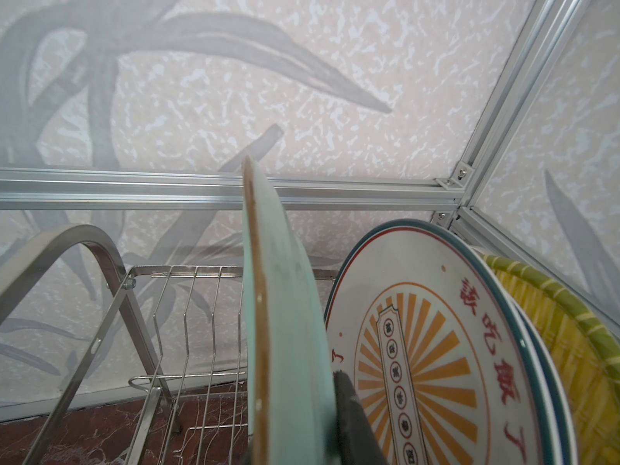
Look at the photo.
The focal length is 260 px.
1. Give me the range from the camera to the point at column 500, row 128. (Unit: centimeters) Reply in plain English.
Around 31.6 cm.
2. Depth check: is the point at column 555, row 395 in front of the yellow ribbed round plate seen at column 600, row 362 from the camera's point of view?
yes
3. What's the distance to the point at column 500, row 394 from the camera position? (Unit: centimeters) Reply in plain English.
10.3 cm.
